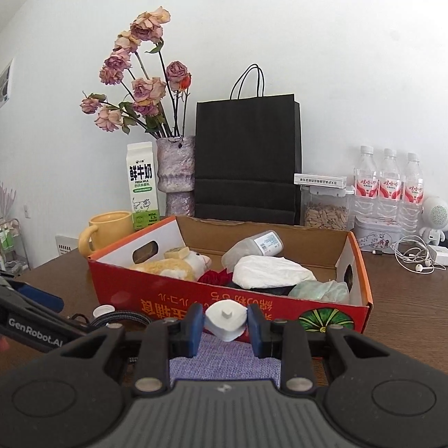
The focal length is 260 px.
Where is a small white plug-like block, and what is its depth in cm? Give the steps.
Position in the image: (225, 321)
Endpoints: (215, 335), (237, 302)
Span in the image = √((237 - 215)² + (335 - 302)²) = 40 px
Actual span ≈ 1.9 cm
Depth = focal length · actual span / span in the image = 260 · 1.9 / 40 = 12.3 cm
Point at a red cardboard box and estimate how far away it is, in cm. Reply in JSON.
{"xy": [331, 254], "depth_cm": 40.5}
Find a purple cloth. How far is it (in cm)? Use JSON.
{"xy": [220, 359], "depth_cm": 20.4}
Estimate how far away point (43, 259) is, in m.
1.33
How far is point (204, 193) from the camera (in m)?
0.63
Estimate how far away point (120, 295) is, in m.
0.29
